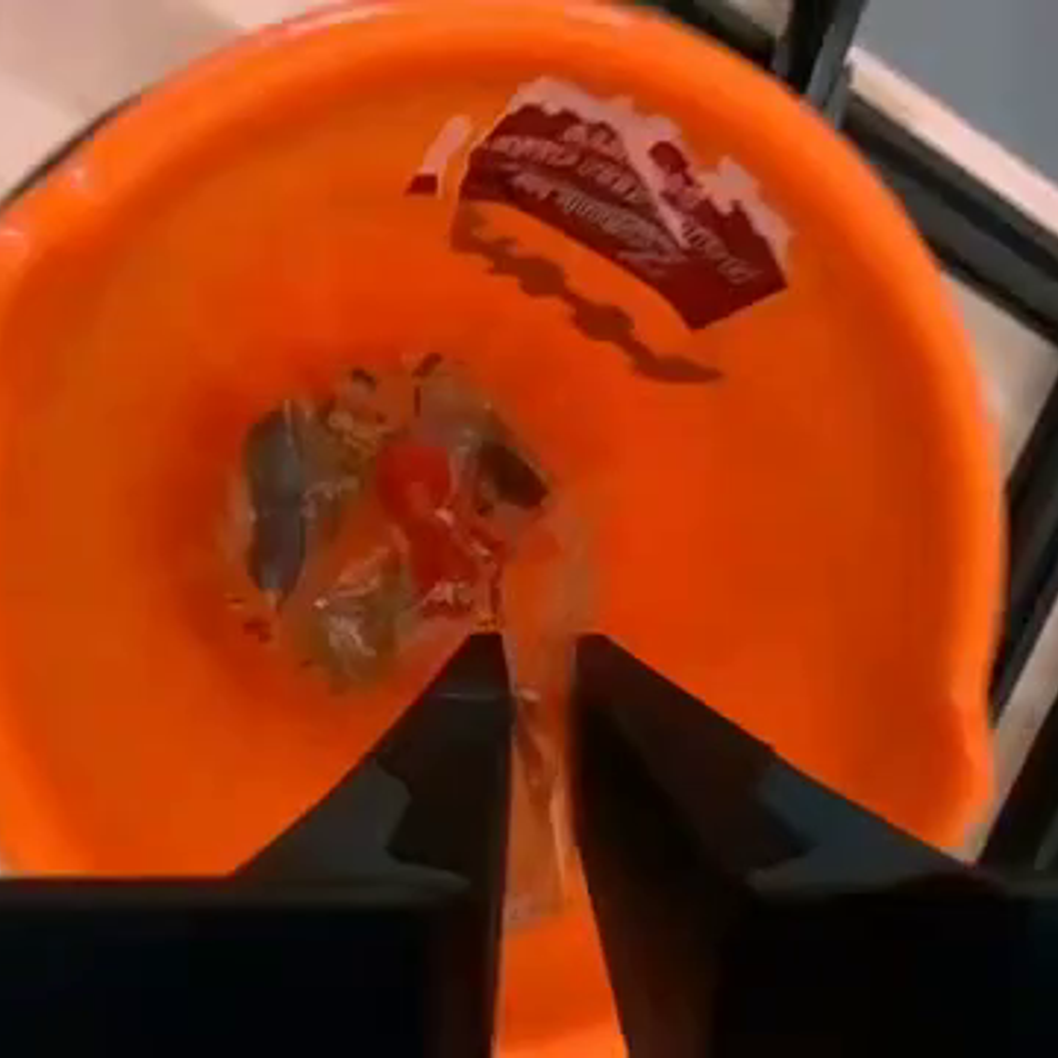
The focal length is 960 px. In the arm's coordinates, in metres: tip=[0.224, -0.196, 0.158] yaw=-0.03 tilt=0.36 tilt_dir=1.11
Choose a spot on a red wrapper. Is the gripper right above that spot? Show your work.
Red wrapper: pixel (424, 486)
Going straight down, the gripper lands at: (420, 569)
Error right in the picture ≈ 0.000 m
Error up in the picture ≈ 0.022 m
Picture right, in the arm's axes = (cos(yaw), sin(yaw)) = (cos(-0.03), sin(-0.03)) = (1.000, -0.030)
Picture up, in the arm's axes = (-sin(yaw), cos(yaw)) = (0.030, 1.000)
Move = error right * picture right + error up * picture up = 0.000 * (1.000, -0.030) + 0.022 * (0.030, 1.000) = (0.001, 0.022) m
New position = tip + move = (0.224, -0.196) + (0.001, 0.022) = (0.225, -0.174) m
Length of the move = sqrt(0.001^2 + 0.022^2) = 0.022 m
Lined up (within 0.02 m)? 0.022 >= 0.02, so no
